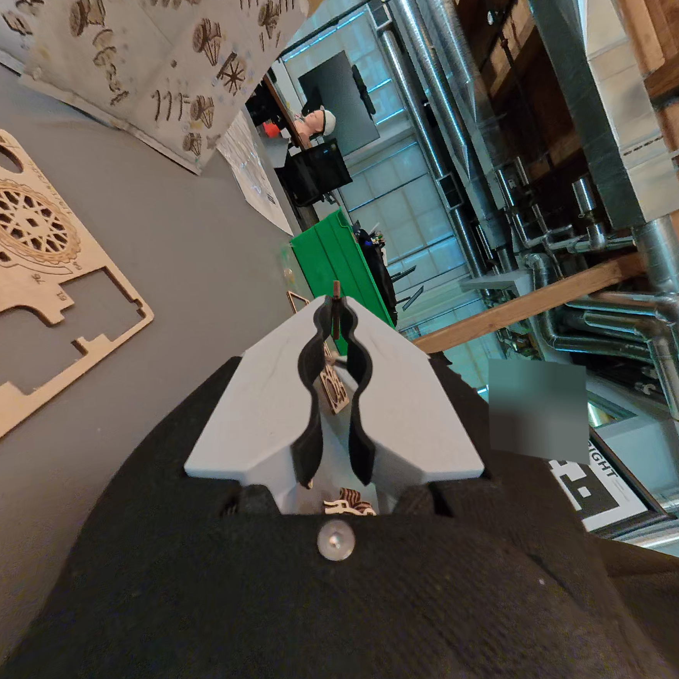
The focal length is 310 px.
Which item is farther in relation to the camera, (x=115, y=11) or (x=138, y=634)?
(x=115, y=11)

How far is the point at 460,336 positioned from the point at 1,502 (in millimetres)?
3041

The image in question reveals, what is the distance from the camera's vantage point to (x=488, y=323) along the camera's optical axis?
281.4 centimetres

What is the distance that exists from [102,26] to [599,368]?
479.4 centimetres

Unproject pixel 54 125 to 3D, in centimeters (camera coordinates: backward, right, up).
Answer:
(-14.9, -14.0, 10.6)

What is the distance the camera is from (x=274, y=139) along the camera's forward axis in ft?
9.592

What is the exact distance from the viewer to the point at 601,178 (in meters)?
2.225

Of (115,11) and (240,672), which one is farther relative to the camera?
(115,11)

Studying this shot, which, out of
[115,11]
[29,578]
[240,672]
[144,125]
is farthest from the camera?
[144,125]

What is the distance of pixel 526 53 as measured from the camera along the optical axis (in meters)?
3.221

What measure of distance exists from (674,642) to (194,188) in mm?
536

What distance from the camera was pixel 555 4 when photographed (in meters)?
1.962

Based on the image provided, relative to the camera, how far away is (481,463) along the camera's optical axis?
6.7cm

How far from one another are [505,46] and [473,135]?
40.45 inches

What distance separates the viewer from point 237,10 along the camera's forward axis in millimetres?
201

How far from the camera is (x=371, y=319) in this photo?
11.3 cm

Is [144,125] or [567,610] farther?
[144,125]

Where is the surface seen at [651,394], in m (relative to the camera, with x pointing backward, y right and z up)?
(-2.855, 2.867, -0.496)

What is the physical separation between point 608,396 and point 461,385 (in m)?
4.130

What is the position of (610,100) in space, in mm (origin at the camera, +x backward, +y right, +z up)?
(-1958, 1775, 1570)

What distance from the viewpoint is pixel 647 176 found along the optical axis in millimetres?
2008

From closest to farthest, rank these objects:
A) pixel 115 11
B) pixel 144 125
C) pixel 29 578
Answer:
1. pixel 29 578
2. pixel 115 11
3. pixel 144 125

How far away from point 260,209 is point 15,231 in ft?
1.151
